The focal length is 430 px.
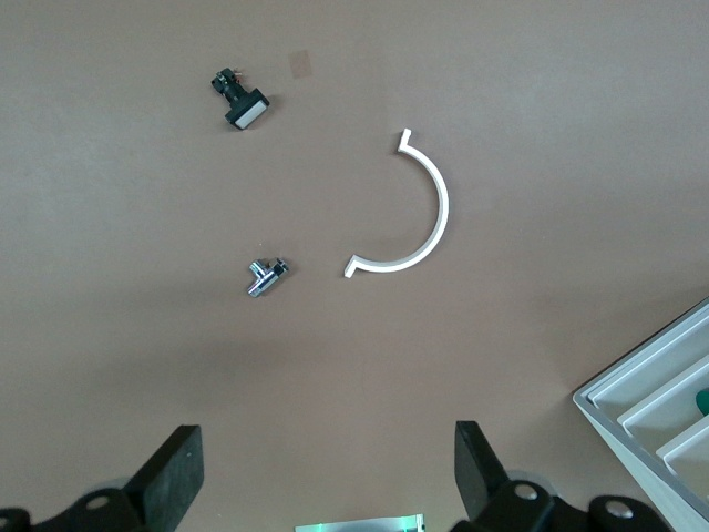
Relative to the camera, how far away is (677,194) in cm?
55.0

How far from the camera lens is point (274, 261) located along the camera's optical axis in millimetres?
555

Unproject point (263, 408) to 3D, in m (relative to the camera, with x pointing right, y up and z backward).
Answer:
(-0.132, -0.192, -0.597)

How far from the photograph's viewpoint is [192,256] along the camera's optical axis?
552 millimetres

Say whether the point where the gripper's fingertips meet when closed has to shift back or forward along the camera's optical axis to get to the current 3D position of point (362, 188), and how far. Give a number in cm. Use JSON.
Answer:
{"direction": "forward", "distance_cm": 37.6}

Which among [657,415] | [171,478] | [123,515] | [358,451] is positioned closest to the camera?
[123,515]

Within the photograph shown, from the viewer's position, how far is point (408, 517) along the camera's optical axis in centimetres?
63.6

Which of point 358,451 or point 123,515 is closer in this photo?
point 123,515

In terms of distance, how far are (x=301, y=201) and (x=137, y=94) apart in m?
0.232

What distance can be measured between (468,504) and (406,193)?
448 mm

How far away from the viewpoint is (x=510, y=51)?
1.679 ft

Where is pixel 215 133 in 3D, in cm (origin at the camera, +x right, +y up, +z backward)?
(-17.4, 16.8, -52.3)

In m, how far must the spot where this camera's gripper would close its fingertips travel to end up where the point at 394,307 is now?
0.412

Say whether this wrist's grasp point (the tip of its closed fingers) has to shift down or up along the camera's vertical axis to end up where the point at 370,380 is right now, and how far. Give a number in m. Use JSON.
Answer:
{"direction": "down", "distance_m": 0.089}

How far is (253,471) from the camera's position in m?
0.616

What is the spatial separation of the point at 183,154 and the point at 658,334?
671 millimetres

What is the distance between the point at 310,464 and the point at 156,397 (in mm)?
236

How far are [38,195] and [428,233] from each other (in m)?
0.493

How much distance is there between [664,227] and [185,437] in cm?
63.0

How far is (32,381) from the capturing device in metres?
0.582

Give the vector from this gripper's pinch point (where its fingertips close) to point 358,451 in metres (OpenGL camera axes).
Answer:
(0.011, -0.197, -0.449)

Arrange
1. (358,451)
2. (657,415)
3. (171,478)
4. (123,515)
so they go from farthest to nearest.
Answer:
(358,451)
(657,415)
(171,478)
(123,515)

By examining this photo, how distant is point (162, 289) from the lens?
560mm

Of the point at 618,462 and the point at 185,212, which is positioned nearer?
the point at 185,212

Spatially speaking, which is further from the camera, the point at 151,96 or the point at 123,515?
the point at 151,96

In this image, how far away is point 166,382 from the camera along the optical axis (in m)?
0.586

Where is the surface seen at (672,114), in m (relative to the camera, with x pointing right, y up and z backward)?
(0.392, 0.194, -0.530)
